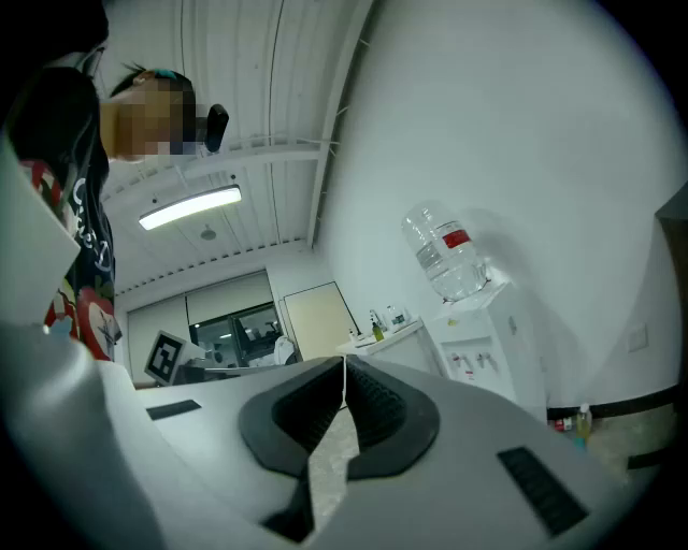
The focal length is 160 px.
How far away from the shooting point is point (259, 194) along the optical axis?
1985 millimetres

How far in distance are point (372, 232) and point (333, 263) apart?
4.133ft

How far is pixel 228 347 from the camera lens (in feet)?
8.042

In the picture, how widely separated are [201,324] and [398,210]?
3753 millimetres

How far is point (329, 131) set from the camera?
1.373 meters

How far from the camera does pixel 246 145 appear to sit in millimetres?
1311

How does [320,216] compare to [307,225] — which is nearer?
[320,216]

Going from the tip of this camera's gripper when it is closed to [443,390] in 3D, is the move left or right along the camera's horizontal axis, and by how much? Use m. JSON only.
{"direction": "right", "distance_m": 0.051}

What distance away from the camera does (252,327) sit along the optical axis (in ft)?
8.733

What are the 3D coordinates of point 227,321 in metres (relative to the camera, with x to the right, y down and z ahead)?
(-2.234, 0.901, 2.624)

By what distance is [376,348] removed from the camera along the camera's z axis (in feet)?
3.227

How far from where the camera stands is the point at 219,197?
137.2cm

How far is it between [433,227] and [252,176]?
2147 millimetres

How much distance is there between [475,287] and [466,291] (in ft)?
0.135

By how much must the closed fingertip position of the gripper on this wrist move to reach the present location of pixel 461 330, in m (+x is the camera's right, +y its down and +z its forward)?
(0.426, 0.149, 0.388)

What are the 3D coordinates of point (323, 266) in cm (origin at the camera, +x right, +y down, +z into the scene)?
(-41.9, -14.0, 304.7)

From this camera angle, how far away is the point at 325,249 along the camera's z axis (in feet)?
9.381

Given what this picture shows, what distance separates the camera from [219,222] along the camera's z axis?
6.751 ft

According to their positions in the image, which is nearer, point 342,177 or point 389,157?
point 389,157

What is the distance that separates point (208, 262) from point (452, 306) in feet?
12.608

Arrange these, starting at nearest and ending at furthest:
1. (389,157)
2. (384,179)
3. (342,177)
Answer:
(389,157) < (384,179) < (342,177)

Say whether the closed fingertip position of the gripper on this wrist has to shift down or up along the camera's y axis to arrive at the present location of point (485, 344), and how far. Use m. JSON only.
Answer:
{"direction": "down", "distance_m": 0.191}

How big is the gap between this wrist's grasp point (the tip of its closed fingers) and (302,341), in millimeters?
2389

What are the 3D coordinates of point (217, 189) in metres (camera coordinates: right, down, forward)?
(-1.330, -0.886, 1.323)

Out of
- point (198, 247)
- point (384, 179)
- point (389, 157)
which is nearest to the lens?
point (389, 157)

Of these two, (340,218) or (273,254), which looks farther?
(273,254)

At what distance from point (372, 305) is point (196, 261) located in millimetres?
3277
